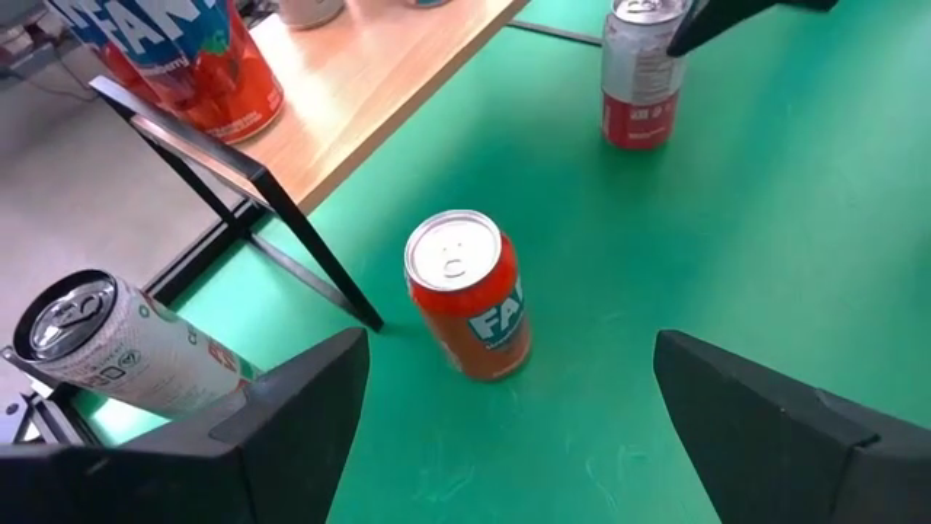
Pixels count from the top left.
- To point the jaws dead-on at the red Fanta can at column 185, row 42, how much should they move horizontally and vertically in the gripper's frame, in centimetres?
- 16.1 cm to the left and 8.2 cm up
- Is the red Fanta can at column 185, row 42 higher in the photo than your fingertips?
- yes
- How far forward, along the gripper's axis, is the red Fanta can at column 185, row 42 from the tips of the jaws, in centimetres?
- ~17.5 cm
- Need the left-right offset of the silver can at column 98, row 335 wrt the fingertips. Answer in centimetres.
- 19.6 cm to the left
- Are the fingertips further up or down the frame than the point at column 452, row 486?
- up
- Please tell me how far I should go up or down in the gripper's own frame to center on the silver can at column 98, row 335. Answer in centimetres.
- 5.7 cm down
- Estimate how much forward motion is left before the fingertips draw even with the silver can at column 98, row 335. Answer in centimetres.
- ~11.0 cm
